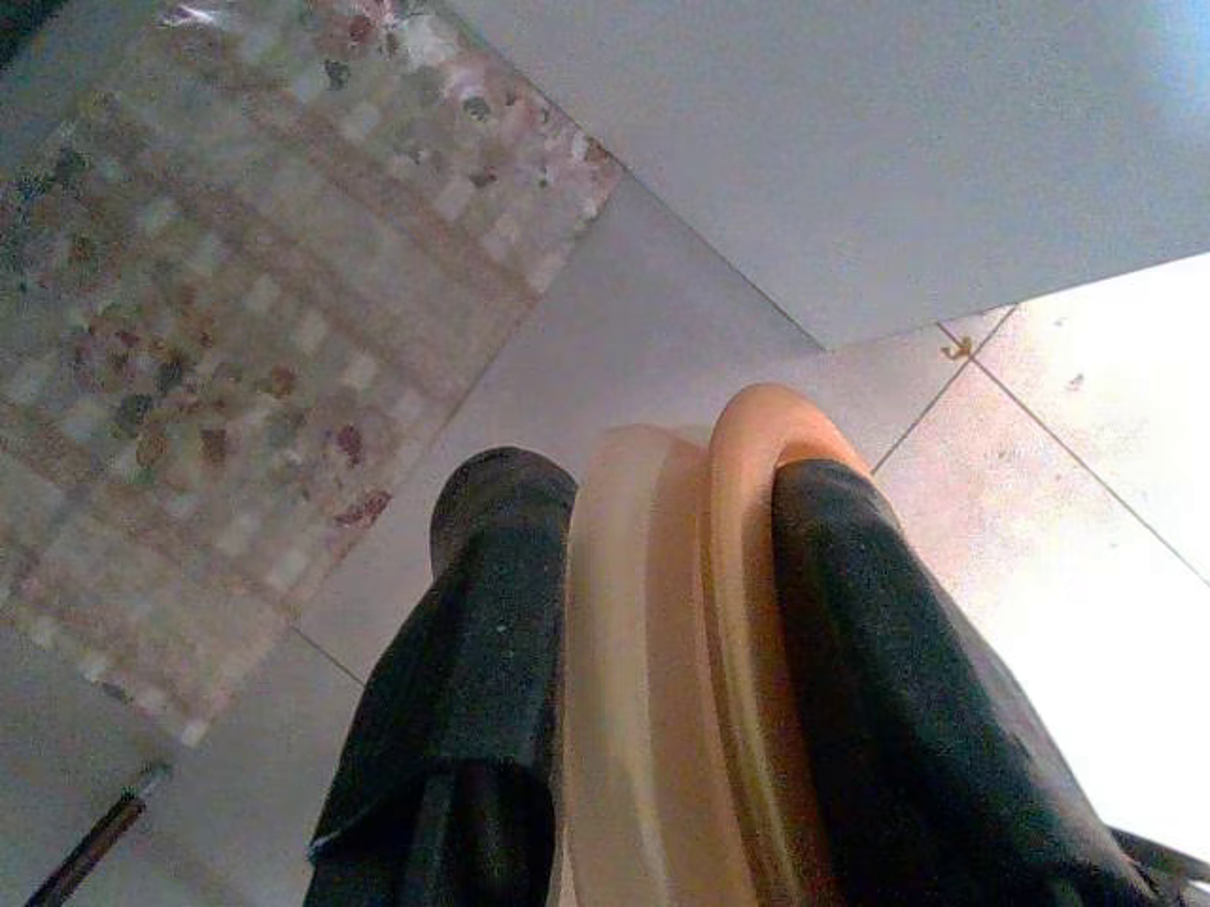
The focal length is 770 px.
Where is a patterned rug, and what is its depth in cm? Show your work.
Pixel: (284, 237)
Edge pixels: (24, 172), (417, 457)
Apparent size = sqrt((417 - 24)**2 + (457 - 172)**2) = 485 px
Actual size ~ 40.2 cm
Depth = focal length * actual size / apparent size = 770 * 40.2 / 485 = 63.8 cm
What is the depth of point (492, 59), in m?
0.644
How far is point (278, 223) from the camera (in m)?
0.645
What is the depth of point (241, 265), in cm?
64.4
